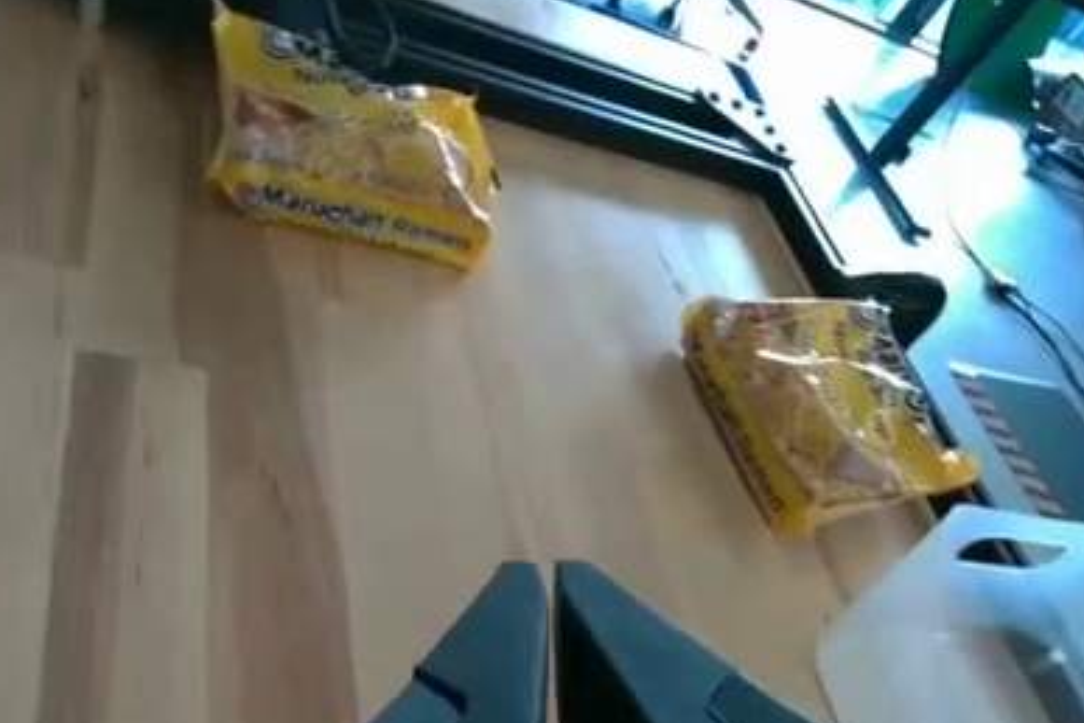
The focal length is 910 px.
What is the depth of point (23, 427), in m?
0.282
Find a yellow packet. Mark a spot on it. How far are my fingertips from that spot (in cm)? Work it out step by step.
Where the fingertips would meet: pixel (561, 595), depth ≈ 10.9 cm
Yellow packet: pixel (354, 158), depth ≈ 38.2 cm
Forward = object depth - fingertip depth = 38.2 - 10.9 = 27.3 cm
Right of the fingertips ≈ -6.1 cm
Down from the fingertips ≈ -13.8 cm
Total distance = √(forward² + right² + down²) = √(27.3² + (-6.1)² + (-13.8)²) = 31.2 cm
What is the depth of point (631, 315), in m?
0.456
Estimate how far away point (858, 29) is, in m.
3.822
